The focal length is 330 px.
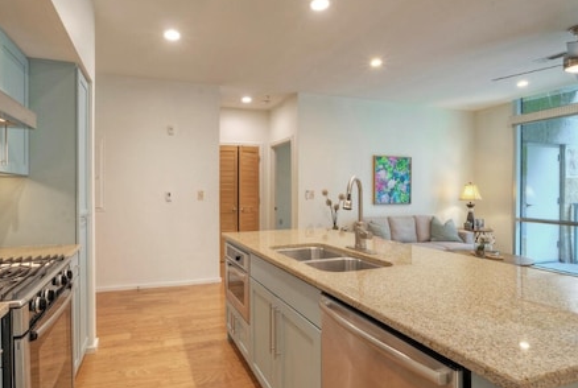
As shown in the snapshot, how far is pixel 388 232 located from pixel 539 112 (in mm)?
2778

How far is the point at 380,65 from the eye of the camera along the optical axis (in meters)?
4.18

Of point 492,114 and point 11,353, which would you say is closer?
point 11,353

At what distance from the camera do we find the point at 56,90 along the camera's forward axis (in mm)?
2043

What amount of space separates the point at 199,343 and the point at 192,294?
4.39 ft

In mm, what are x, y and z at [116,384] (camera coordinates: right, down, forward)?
(-1110, 1227, 1936)

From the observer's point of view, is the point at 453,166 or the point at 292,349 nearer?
the point at 292,349

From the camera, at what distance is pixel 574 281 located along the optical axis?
147 cm

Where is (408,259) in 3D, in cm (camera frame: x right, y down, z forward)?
(60, 35, 182)

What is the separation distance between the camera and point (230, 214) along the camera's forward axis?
18.8ft

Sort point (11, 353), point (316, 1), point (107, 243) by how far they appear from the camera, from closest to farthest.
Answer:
point (11, 353)
point (316, 1)
point (107, 243)

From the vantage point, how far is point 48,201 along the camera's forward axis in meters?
1.99

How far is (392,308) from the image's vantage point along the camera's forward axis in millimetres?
1033

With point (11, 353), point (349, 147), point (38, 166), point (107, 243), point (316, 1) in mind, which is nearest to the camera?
point (11, 353)

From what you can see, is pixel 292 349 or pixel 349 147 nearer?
pixel 292 349

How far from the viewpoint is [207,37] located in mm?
3174

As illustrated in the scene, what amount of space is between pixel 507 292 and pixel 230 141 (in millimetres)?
5032

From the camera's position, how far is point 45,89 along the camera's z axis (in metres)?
2.02

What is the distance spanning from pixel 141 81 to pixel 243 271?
315 cm

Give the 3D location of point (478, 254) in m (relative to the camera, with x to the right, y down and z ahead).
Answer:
(2.09, 0.70, 4.07)

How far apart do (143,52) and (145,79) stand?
0.83 m

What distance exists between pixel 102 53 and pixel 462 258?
3.69 metres

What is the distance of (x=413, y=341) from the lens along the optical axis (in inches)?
36.5
